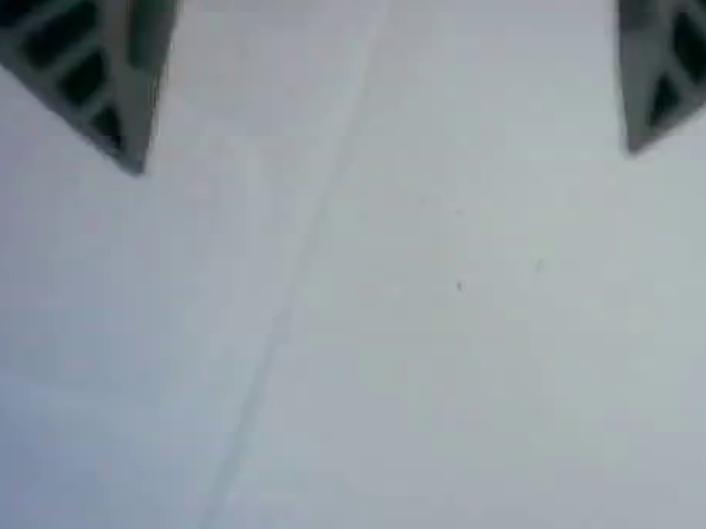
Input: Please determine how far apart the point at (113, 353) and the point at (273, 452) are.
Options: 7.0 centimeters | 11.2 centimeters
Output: 7.0 centimeters
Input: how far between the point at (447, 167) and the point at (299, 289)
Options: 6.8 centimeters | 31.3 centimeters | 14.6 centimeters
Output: 6.8 centimeters
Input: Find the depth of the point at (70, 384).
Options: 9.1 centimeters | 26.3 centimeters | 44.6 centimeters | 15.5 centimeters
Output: 26.3 centimeters
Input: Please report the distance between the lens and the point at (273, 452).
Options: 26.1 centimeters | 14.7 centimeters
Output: 26.1 centimeters
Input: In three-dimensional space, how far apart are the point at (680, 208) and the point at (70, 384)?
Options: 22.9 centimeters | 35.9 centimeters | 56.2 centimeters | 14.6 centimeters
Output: 22.9 centimeters
